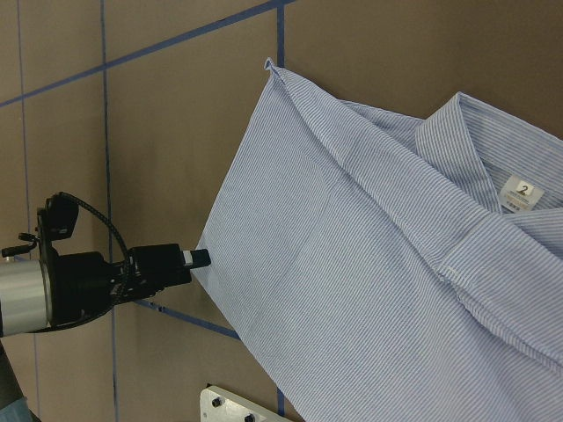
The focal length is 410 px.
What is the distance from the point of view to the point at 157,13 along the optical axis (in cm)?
58.9

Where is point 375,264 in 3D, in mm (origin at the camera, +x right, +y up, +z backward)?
(87, -51, -381)

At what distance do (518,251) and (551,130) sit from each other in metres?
0.091

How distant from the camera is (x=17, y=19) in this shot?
3.117ft

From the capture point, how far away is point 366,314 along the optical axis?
0.388 m

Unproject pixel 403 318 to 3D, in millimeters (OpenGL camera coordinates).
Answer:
(108, -98, -365)

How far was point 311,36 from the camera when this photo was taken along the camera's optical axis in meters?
0.420

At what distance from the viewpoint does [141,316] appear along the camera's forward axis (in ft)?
2.183

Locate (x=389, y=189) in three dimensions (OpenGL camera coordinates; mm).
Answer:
(96, 18, -364)

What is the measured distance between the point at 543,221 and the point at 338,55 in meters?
0.234

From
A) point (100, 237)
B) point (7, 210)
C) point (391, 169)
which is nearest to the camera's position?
point (391, 169)

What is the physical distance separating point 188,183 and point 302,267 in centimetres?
22.3

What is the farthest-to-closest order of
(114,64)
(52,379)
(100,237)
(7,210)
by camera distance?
(7,210) > (52,379) > (100,237) > (114,64)

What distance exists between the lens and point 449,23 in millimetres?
333

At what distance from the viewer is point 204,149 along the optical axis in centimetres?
54.1

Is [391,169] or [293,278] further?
[293,278]

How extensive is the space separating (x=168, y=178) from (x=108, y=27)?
30.1 cm

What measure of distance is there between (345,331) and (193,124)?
333 millimetres

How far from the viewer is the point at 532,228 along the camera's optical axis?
306 mm

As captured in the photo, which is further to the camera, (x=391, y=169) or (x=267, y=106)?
(x=267, y=106)

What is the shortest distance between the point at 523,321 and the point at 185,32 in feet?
1.690

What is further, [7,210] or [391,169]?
[7,210]

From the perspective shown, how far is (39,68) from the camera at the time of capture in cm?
88.0
